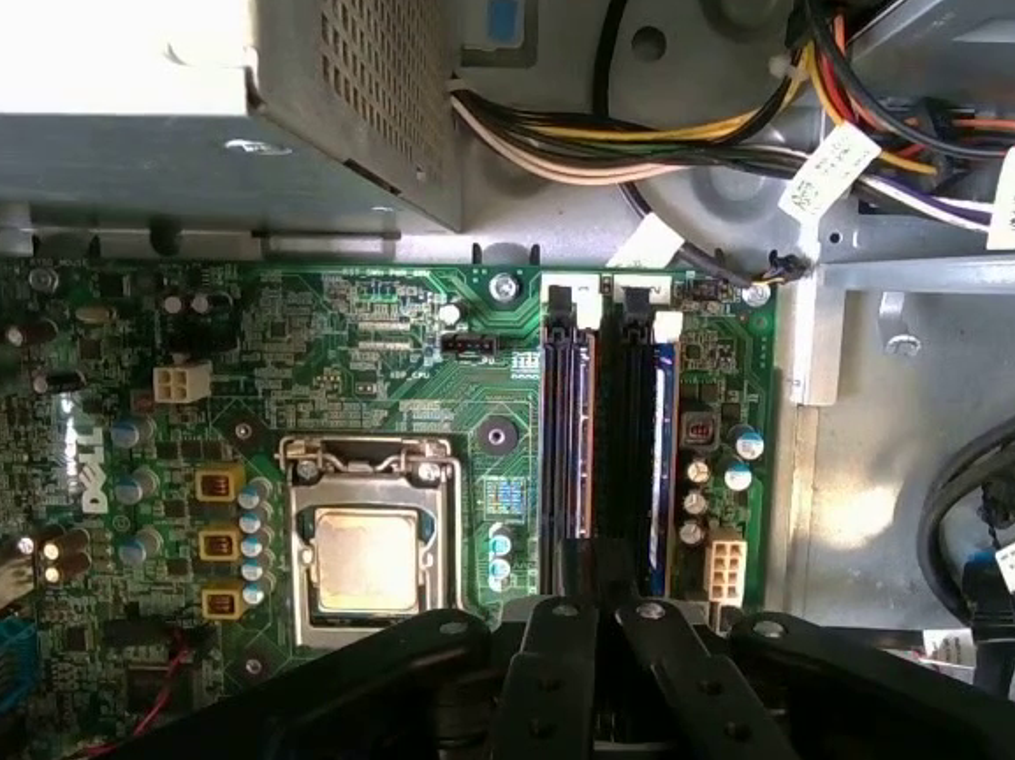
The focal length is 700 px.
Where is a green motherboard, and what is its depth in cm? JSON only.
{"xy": [169, 409], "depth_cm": 20.5}
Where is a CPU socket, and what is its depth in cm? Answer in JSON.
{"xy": [372, 500], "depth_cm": 20.3}
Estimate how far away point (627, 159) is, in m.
0.192
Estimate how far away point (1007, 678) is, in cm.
19.0
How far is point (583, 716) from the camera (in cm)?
8.5
